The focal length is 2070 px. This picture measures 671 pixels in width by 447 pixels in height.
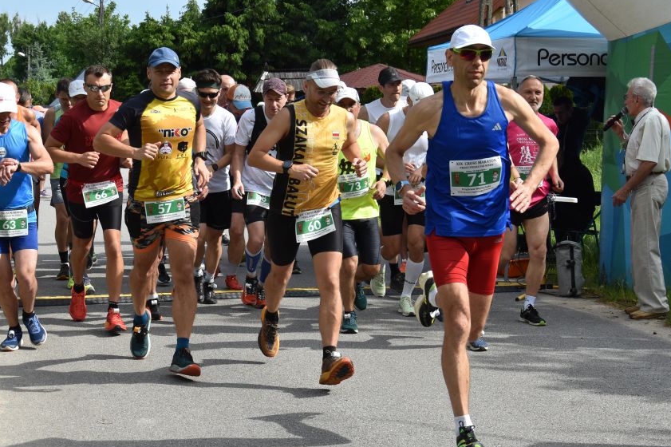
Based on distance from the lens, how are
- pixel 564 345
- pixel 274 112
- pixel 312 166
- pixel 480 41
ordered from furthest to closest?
pixel 274 112 → pixel 564 345 → pixel 312 166 → pixel 480 41

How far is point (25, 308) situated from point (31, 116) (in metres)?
2.99

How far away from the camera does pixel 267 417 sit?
1169cm

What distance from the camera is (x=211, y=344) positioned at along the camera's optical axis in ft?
52.2

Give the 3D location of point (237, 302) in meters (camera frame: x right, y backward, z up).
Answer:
(-0.94, -19.94, -0.76)

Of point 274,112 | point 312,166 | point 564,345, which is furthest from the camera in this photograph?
point 274,112

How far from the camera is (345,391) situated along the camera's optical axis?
1294 cm

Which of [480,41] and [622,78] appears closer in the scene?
[480,41]

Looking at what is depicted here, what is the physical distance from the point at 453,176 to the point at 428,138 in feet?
0.76

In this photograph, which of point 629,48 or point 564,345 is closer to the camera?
point 564,345

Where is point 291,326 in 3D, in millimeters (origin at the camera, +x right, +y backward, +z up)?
(-366, -17278, -855)

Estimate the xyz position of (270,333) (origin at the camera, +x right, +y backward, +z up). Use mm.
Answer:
(-428, -13728, -727)

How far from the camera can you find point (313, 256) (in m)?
13.2

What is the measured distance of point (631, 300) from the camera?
19.5 meters

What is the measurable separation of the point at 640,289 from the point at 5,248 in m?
5.95

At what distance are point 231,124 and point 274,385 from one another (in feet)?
25.3

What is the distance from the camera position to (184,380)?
13.4 meters

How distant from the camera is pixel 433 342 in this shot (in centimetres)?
1605

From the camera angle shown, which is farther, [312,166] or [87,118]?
[87,118]

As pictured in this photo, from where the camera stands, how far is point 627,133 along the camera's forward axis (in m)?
20.5

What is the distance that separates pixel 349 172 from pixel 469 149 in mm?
6195

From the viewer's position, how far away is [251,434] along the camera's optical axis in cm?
1097

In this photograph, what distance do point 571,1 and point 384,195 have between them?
3.02m
